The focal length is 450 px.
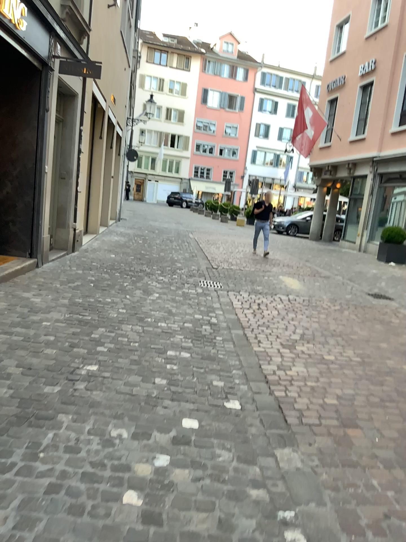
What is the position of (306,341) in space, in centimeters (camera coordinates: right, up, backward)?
(105, -76, -452)

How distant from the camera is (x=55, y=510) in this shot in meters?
1.75

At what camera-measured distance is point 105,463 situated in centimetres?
210

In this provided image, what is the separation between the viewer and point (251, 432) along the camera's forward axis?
2643 millimetres

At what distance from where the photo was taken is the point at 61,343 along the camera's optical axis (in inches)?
139

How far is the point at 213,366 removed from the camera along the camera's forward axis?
360 cm

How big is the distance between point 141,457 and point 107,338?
1712mm

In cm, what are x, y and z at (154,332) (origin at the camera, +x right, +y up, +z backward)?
(-44, -62, -418)

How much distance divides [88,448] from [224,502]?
70 centimetres

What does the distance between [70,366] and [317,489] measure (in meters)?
1.81

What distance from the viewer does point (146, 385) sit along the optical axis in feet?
9.96

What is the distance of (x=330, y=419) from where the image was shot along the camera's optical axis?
2.88 m

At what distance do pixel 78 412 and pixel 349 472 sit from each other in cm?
148

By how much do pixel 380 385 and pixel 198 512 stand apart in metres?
1.99

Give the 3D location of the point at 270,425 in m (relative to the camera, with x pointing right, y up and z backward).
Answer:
(0.42, -0.98, -2.75)

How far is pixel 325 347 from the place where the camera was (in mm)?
4332

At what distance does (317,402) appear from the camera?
3.12 meters
